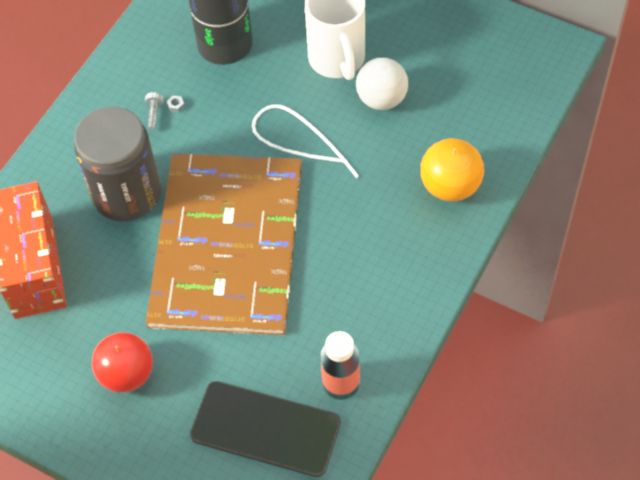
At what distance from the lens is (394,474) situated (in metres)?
2.367

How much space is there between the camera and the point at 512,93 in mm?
1698

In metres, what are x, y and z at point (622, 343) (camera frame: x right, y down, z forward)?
(0.580, 0.198, 2.482)

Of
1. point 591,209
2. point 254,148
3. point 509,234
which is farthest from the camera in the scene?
point 591,209

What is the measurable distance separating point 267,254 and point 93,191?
0.737 ft

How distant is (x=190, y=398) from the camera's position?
4.913ft

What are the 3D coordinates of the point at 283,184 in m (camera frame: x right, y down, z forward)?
(-0.046, -0.070, 1.625)

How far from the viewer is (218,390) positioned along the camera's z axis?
149.3 cm

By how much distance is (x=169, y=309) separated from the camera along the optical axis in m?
1.542

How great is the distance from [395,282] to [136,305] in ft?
1.029

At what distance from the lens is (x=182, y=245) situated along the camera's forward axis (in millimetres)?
1585

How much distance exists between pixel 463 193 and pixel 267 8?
41.5cm

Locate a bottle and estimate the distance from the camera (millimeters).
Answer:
(340, 366), 1421 millimeters

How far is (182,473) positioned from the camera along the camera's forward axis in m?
1.453

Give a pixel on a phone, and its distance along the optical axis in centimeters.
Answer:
[266, 428], 146.7 centimeters

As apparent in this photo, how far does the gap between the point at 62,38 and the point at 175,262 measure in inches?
57.75

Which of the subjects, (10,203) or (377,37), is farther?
(377,37)

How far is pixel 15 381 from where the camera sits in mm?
1516

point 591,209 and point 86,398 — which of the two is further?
point 591,209
